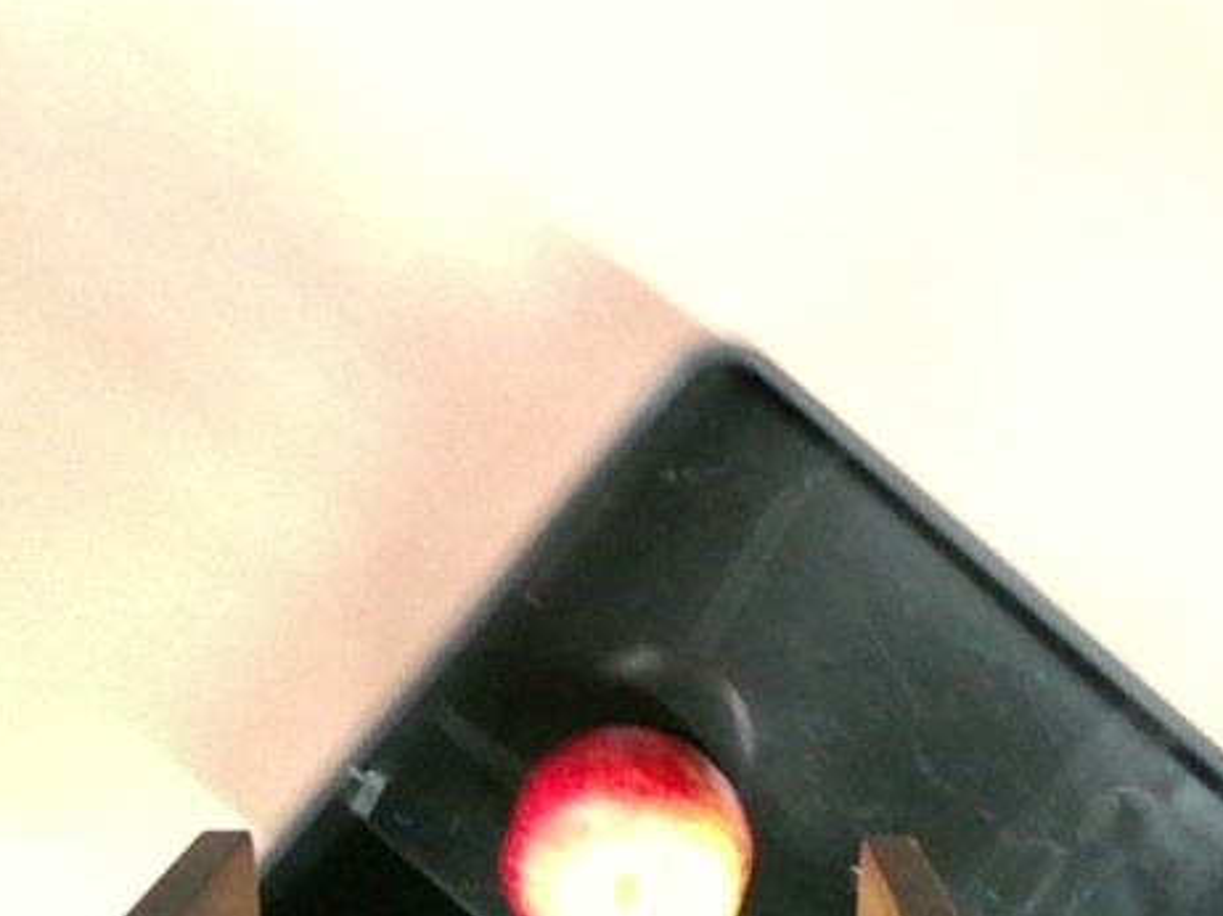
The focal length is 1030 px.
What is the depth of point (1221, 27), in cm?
28.6
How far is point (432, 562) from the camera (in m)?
0.357
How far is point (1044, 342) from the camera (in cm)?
31.0
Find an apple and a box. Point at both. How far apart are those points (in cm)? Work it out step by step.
Apple: pixel (626, 853), depth ≈ 29.3 cm
Box: pixel (1039, 755), depth ≈ 33.4 cm
Gap in the image plane ≈ 13.6 cm
Depth gap = 33.4 - 29.3 = 4.1 cm
Straight-line distance = sqrt(gap in the image plane^2 + depth gap^2) = sqrt(13.6^2 + 4.1^2) = 14.2 cm
